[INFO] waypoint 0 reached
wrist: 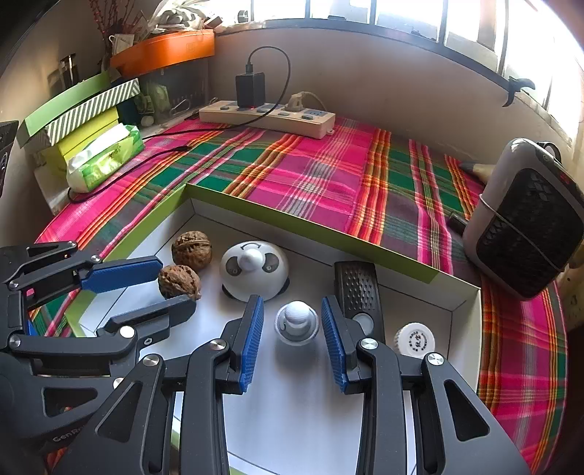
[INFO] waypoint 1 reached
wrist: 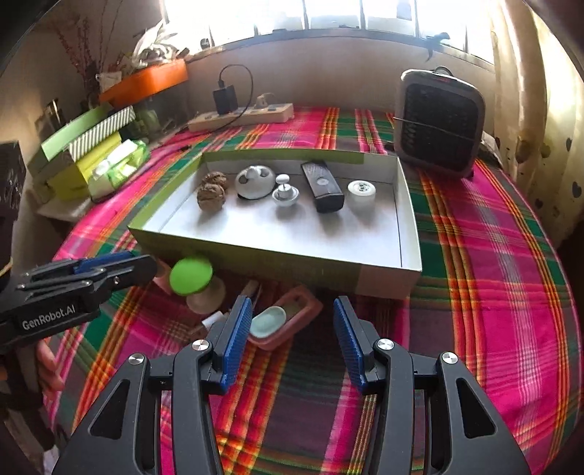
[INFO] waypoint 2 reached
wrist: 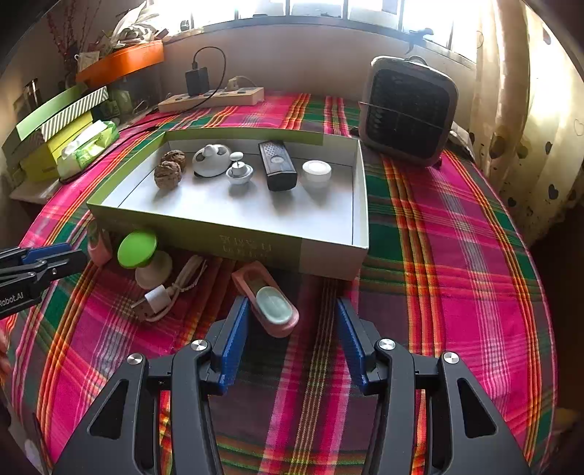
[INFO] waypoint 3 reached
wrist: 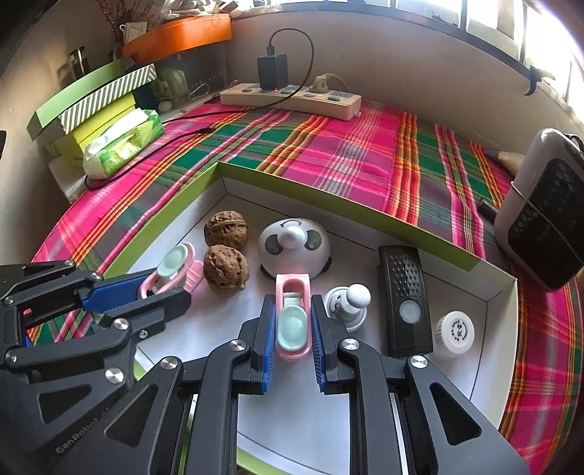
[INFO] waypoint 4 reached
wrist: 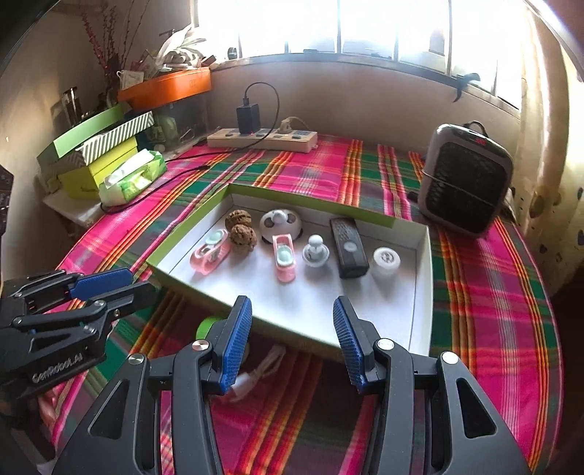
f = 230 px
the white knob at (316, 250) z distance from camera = 20.2 centimetres
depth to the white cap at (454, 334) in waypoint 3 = 9.3 centimetres
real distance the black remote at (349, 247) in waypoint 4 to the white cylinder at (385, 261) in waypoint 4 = 3.7 centimetres
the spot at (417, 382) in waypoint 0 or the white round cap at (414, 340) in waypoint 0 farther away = The white round cap at (414, 340) in waypoint 0
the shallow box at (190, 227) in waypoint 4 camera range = 22.5 centimetres
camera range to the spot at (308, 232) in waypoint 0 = 14.8 centimetres
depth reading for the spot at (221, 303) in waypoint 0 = 14.0 centimetres
